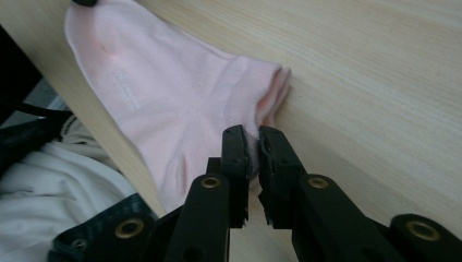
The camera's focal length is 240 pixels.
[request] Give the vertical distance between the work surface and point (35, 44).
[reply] roughly 0.000 m
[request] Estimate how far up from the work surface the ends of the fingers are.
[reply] roughly 0.031 m
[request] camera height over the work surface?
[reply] roughly 0.137 m
